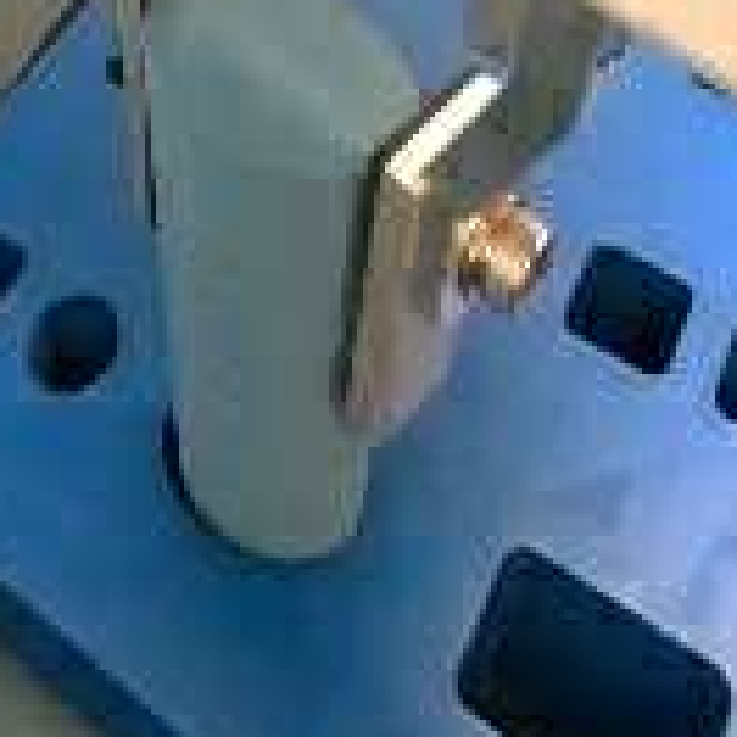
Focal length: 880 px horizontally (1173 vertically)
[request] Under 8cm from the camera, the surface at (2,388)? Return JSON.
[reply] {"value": false}
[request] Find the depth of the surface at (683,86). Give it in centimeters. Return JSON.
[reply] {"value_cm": 23.6}
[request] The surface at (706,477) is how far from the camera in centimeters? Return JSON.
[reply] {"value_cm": 18.2}
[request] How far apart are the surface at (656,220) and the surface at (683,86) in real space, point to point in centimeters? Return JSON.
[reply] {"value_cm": 3.7}
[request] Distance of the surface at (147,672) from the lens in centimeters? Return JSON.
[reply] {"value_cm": 15.9}
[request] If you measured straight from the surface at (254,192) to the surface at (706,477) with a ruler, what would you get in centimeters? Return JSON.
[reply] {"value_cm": 10.9}
